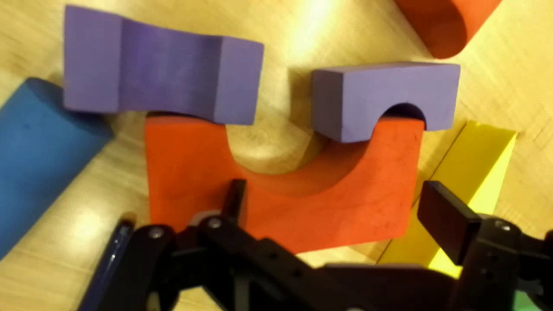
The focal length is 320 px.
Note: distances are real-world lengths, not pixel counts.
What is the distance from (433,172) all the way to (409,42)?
0.327 feet

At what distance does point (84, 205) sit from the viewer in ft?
0.554

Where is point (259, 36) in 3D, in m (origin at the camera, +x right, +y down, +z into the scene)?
(-0.009, -0.065, 0.173)

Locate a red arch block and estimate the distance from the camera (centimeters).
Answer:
(181,172), 14.4 centimeters

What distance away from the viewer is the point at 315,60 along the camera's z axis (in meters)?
0.188

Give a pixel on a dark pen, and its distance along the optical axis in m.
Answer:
(109,258), 0.177 m

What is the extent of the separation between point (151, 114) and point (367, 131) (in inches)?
4.24

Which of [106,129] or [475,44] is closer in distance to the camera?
[106,129]

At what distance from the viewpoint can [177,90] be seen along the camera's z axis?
14.2 cm

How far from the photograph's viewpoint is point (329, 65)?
19.2 cm

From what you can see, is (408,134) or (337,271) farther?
(408,134)

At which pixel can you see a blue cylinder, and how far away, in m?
(39, 160), 0.128 m

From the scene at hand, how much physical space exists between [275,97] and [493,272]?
13.4 centimetres

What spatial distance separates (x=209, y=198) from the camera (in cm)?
15.0

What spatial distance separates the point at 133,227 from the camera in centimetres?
18.0

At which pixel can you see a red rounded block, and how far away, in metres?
(449, 25), 0.178 metres

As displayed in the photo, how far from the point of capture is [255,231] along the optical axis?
16.3 cm

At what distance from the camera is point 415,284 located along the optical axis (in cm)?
8.8

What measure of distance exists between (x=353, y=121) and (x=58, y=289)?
18.6 centimetres

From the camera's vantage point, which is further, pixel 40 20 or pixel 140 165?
pixel 140 165

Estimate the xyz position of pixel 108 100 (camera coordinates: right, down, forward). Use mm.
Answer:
(-66, -22, 124)

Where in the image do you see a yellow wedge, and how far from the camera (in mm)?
[471,164], 208 mm
